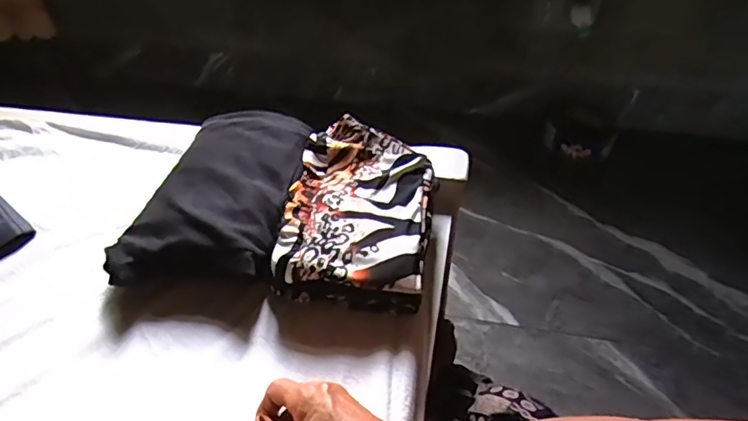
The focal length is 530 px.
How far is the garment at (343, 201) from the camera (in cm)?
61.6
